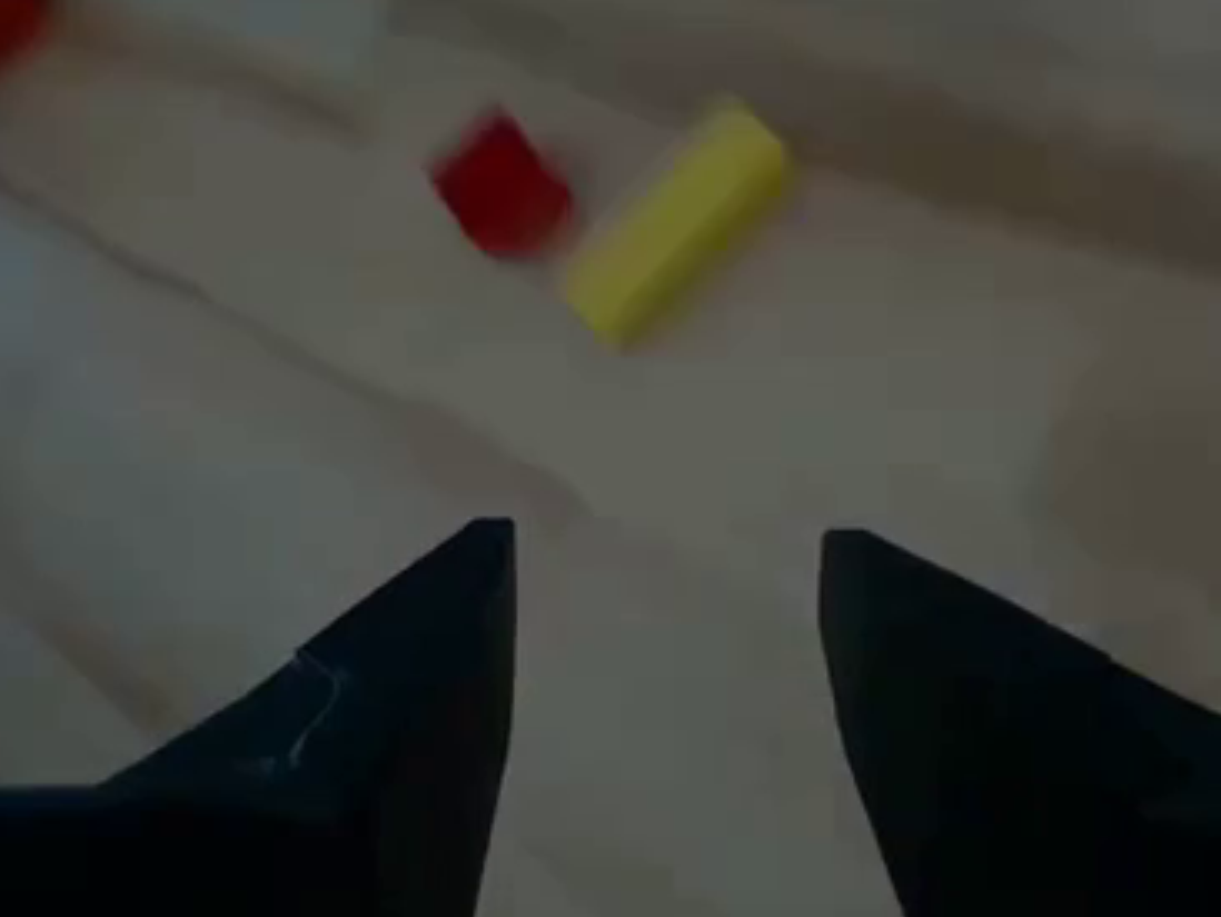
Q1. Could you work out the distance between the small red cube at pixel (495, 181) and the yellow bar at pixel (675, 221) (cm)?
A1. 5.7 cm

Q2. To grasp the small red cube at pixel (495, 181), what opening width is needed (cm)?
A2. 4.2 cm

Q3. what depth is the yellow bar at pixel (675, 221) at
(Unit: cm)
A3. 30.3 cm

